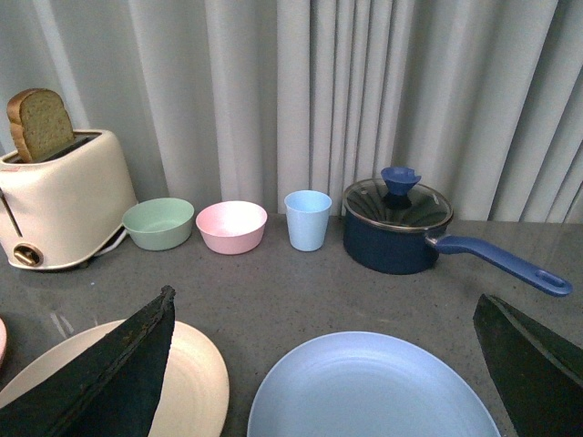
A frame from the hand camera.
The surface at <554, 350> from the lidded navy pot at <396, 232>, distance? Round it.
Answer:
45 centimetres.
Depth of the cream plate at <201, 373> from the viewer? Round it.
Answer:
38 centimetres.
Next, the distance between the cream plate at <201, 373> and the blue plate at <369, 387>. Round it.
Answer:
18 centimetres.
